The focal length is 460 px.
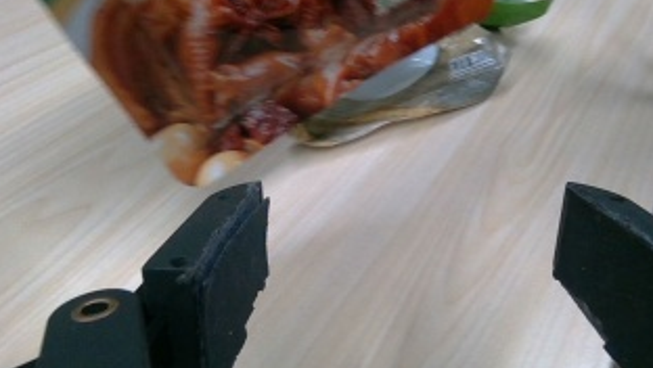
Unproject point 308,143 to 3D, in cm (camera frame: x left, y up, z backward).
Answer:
(0.9, 2.2, -24.9)

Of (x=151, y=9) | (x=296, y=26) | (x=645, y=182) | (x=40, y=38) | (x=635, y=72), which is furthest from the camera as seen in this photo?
(x=40, y=38)

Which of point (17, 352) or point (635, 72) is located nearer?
point (17, 352)

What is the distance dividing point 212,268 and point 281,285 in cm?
13.1

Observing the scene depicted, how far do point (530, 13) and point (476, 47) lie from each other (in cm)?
5.8

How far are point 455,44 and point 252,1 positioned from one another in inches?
5.78

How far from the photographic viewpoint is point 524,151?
0.810ft

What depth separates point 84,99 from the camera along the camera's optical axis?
284mm

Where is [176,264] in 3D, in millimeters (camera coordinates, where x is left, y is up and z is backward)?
(23, -13, -74)

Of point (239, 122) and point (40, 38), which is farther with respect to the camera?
point (40, 38)

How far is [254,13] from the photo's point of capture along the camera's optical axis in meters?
0.164

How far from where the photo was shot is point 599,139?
25.1cm

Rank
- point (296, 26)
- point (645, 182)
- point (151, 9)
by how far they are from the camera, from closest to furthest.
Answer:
point (151, 9)
point (296, 26)
point (645, 182)

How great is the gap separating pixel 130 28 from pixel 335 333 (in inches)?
5.28

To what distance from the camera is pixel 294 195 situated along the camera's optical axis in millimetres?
233

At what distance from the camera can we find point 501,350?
0.586ft

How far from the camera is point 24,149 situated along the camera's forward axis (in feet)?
0.851

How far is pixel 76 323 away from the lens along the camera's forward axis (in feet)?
0.217

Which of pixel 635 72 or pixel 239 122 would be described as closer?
pixel 239 122

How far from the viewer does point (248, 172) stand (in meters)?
0.244

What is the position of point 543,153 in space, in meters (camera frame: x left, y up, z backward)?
(-0.123, 0.017, -0.246)

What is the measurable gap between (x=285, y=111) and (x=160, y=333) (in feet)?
0.411

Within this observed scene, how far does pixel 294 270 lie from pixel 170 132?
8.0 cm
